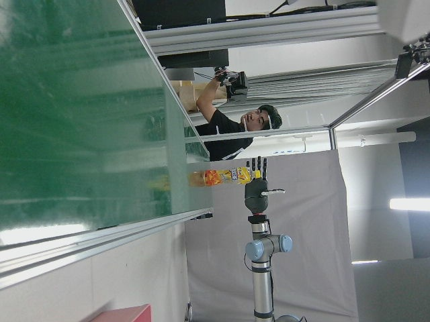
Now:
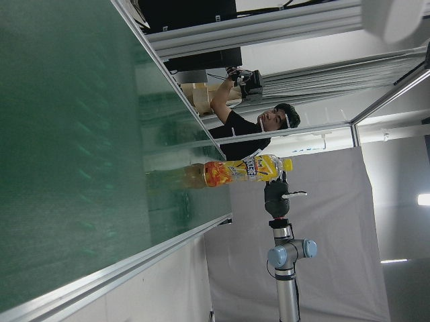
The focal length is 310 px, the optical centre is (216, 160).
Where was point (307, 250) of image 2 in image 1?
[283, 245]
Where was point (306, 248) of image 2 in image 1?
[281, 243]
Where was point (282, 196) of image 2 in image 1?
[261, 193]
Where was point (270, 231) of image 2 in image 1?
[249, 226]
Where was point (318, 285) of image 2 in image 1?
[292, 280]
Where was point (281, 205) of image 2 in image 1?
[260, 202]
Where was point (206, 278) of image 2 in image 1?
[185, 270]
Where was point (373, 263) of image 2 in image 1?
[345, 260]
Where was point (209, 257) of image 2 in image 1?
[188, 251]
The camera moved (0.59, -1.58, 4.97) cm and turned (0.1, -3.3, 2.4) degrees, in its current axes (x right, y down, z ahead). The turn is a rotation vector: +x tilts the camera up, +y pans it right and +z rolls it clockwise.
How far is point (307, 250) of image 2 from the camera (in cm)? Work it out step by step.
Match in image 1: (283, 245)
Lens distortion: small
Without the rotation = (283, 245) rotated by (-0.1, 3.3, -2.4) degrees = (306, 244)
Shift in y = 244 - 250 = -6 px, too small to triangulate
Depth ≈ 125.1 cm
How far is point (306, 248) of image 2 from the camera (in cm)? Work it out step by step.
Match in image 1: (281, 243)
Lens distortion: small
Without the rotation = (281, 243) rotated by (-0.1, 3.3, -2.4) degrees = (303, 242)
Shift in y = 242 - 248 = -6 px, too small to triangulate
Depth ≈ 125.4 cm
